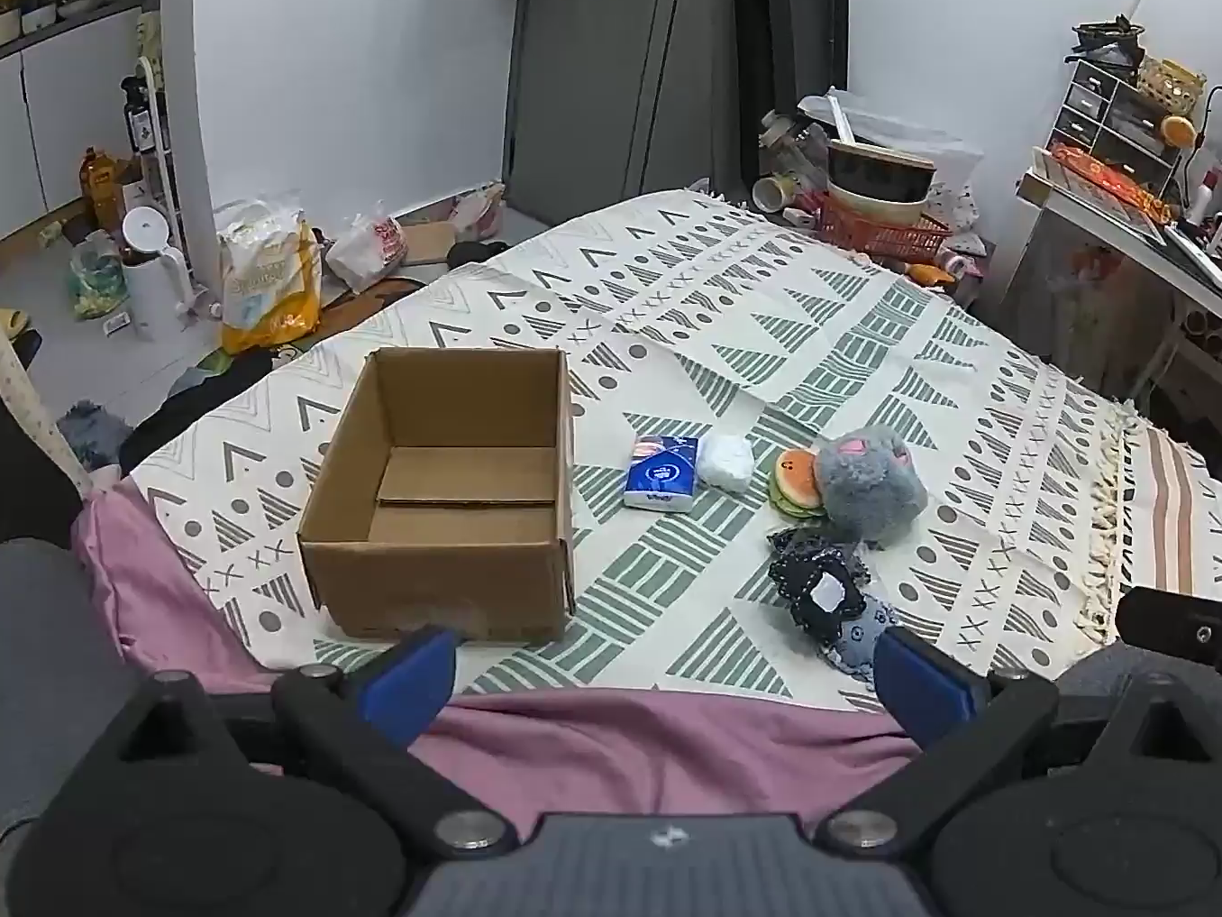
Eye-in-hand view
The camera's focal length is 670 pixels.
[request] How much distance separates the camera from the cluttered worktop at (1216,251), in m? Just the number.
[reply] 0.722
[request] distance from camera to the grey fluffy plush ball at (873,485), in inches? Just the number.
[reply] 18.4
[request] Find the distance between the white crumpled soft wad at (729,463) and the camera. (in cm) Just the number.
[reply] 52.2
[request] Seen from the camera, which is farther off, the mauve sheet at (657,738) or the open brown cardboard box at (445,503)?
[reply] open brown cardboard box
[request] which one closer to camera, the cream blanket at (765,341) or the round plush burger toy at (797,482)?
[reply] round plush burger toy
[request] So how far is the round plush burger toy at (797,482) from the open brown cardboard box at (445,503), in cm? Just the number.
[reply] 26.9
